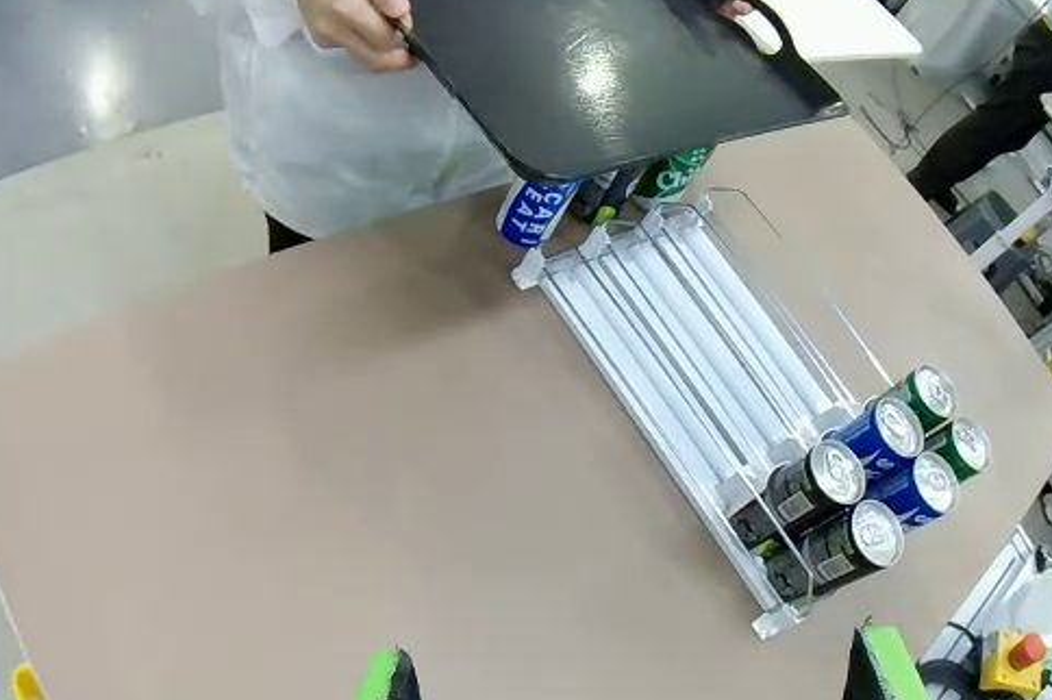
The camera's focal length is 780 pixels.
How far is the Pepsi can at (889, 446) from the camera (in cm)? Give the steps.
Real span ≈ 5.3 cm
Edges: (862, 413), (905, 465)
Span in the image = sqrt((905 - 862)^2 + (465 - 413)^2) = 67 px
Distance from the camera = focal length * real span / span in the image = 780 * 5.3 / 67 = 61.7 cm
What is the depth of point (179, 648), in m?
0.452
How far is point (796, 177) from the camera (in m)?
0.933
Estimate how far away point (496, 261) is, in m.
0.681
